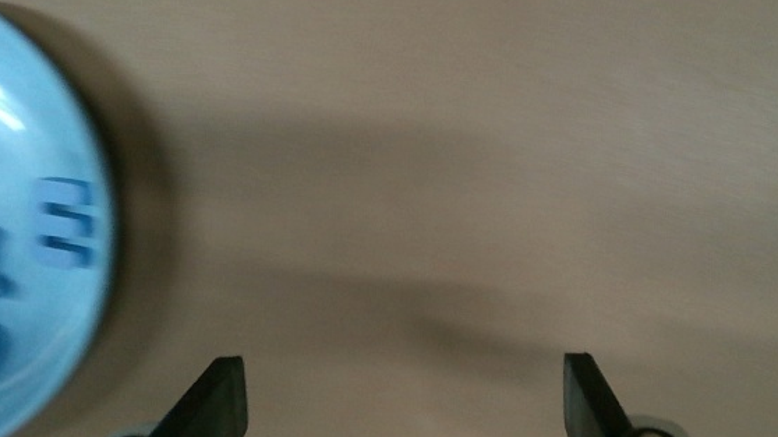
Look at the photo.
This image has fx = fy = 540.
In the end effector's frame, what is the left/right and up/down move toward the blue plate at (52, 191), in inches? Move the gripper 6.2 in left and 1.6 in up.
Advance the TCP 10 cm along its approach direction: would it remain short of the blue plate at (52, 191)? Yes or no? No
